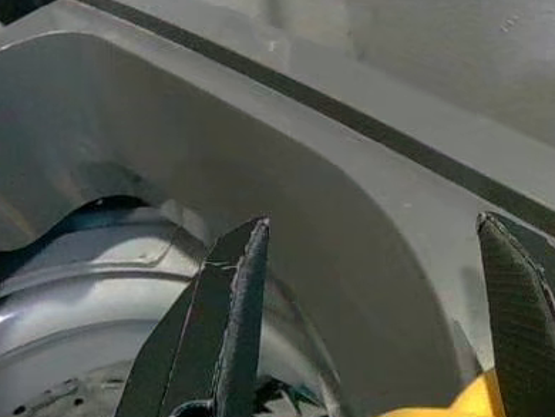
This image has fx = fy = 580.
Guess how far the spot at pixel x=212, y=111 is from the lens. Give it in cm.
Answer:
about 18.9 cm
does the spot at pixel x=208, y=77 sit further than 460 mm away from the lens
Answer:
nope
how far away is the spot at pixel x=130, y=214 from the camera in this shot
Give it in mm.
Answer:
about 328 mm
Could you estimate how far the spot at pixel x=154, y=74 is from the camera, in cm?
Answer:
about 20.1 cm
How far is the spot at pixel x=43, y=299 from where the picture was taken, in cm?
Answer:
about 35.8 cm
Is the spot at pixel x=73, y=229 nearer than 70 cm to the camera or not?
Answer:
yep
